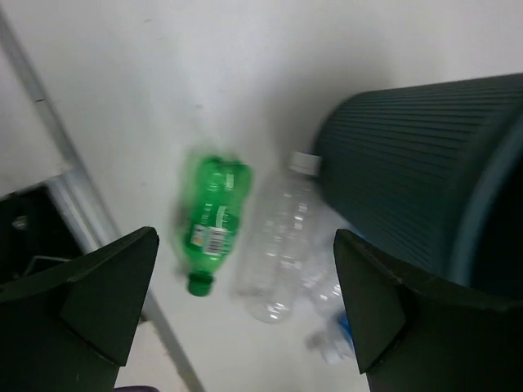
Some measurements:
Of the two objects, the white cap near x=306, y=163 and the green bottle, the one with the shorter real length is the white cap.
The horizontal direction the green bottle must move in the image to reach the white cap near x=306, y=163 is right.
